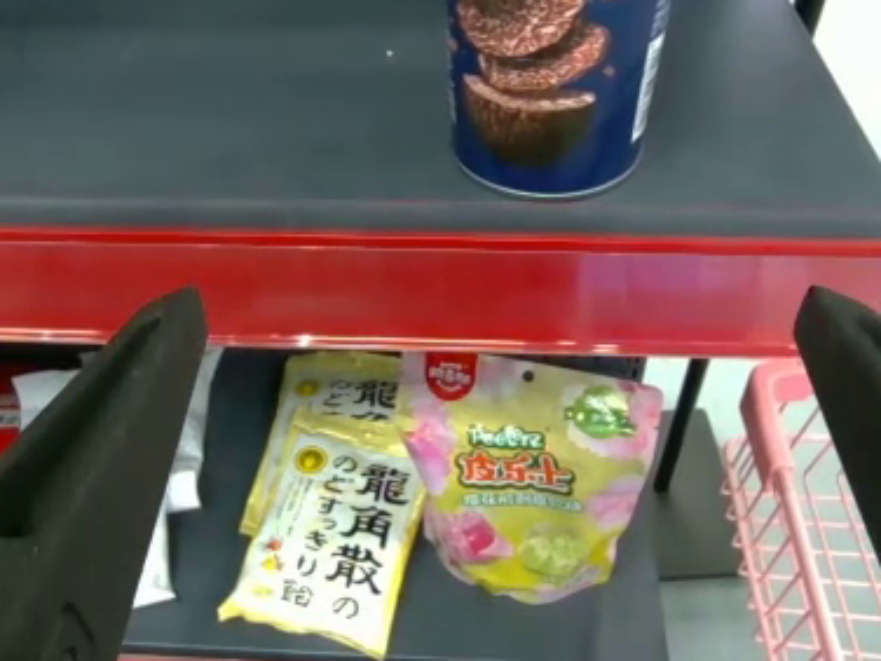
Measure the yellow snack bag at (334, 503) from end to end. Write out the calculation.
Real size ≈ 17.8 cm
Edges: (302, 630), (355, 421)
Apparent size = √((355 - 302)² + (630 - 421)²) = 216 px
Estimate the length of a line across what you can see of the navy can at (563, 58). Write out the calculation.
Real size ≈ 6.4 cm
Edges: (451, 58), (659, 58)
Apparent size = 659 - 451 = 208 px
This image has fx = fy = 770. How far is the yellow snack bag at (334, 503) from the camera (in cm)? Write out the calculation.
Distance from the camera = focal length · real size / apparent size = 770 · 17.8 / 216 = 63.5 cm
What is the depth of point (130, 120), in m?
0.30
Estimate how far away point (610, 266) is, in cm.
25.7
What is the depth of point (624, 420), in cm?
50.6
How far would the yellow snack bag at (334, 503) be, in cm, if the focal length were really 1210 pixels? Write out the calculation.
Distance from the camera = focal length · real size / apparent size = 1210 · 17.8 / 216 = 99.7 cm
